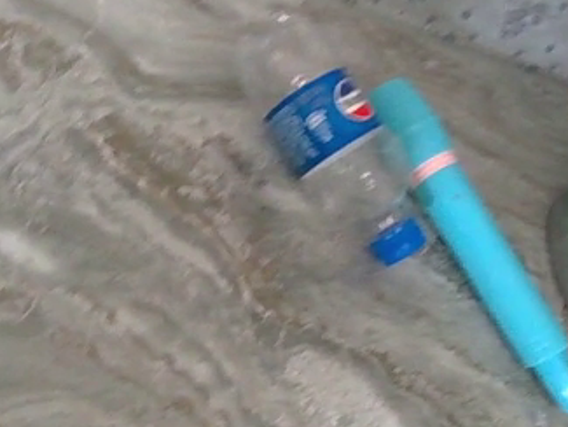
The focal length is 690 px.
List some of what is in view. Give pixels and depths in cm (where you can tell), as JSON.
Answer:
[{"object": "clear bottle", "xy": [336, 146]}, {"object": "teal tube", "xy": [476, 251], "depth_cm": 42.5}]

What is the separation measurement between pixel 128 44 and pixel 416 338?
240mm

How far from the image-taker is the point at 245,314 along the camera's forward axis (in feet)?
1.141

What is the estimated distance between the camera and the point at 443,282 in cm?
43.2

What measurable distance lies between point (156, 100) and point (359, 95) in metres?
0.116

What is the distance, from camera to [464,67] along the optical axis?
1.955 ft

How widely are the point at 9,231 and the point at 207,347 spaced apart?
103 millimetres

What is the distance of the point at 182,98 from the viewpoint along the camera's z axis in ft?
1.321

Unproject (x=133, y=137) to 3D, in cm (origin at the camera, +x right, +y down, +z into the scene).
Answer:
(-8.1, -4.1, 37.0)

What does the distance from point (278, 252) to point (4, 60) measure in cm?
17.5

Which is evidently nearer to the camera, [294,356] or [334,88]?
[294,356]

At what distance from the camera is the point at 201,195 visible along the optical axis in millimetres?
373

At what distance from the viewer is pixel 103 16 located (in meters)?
0.406

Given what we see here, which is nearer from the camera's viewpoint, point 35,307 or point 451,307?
point 35,307

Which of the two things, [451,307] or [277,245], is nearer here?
[277,245]

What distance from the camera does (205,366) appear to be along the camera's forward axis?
0.322m

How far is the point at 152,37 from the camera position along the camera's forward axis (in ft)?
1.368

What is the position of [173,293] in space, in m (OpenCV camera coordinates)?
(-0.052, 0.038, 0.334)
